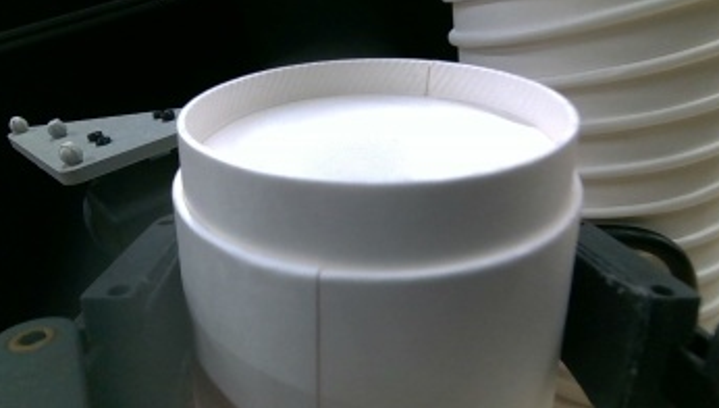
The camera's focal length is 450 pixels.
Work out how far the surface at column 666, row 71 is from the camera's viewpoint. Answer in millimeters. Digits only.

118

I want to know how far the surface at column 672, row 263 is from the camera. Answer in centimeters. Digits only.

13.3

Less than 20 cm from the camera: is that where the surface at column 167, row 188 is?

Yes

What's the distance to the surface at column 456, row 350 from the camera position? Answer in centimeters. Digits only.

6.1

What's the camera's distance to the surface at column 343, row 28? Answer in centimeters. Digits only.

130.8

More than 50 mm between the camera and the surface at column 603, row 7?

Yes

